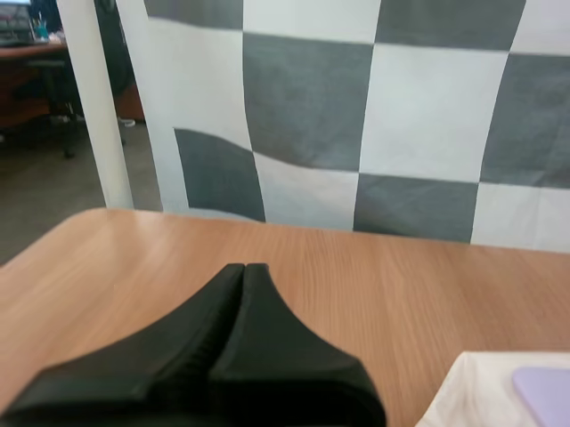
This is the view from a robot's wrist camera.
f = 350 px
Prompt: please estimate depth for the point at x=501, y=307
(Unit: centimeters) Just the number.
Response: 35.0

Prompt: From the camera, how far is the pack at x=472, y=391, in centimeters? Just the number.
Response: 22.3

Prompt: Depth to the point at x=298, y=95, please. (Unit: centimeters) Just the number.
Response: 43.0

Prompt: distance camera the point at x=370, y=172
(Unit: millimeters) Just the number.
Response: 452

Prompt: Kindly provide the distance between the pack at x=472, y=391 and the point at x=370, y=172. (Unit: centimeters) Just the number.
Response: 28.5

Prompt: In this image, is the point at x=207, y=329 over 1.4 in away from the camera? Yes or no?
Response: Yes

